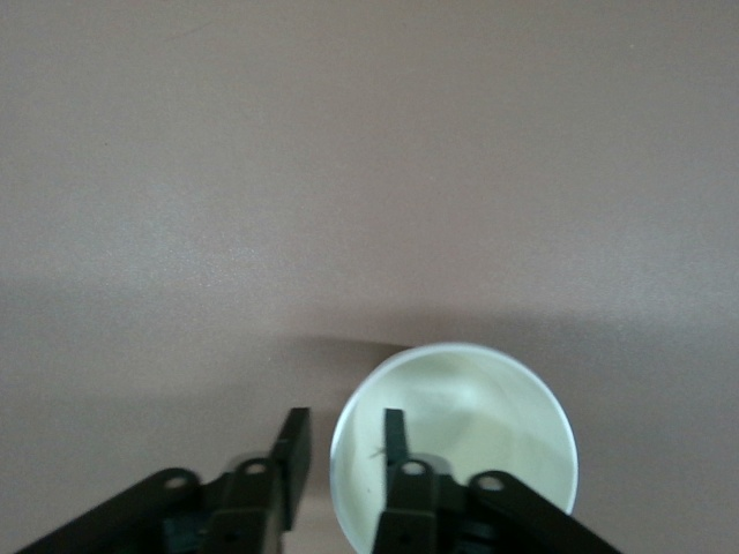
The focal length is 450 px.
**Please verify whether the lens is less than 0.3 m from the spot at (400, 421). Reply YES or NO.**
YES.

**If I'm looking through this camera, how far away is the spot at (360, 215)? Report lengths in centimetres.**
22.1 cm.

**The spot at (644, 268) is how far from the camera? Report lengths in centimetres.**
22.7 cm.

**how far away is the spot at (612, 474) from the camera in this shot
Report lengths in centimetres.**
22.3 cm.

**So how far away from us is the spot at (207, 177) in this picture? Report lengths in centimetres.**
21.7 cm.

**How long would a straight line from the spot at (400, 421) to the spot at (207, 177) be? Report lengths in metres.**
0.149 m.

